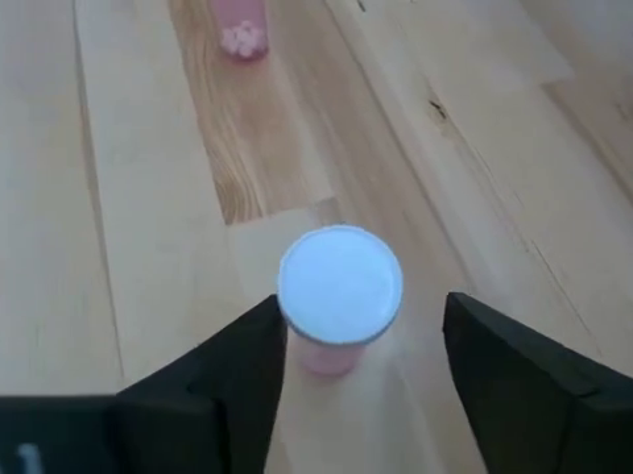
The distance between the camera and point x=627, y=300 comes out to 14.8 cm.
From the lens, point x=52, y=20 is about 21.2 cm away.
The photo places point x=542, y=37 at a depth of 20.8 cm.
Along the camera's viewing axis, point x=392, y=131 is 18.2 cm out.
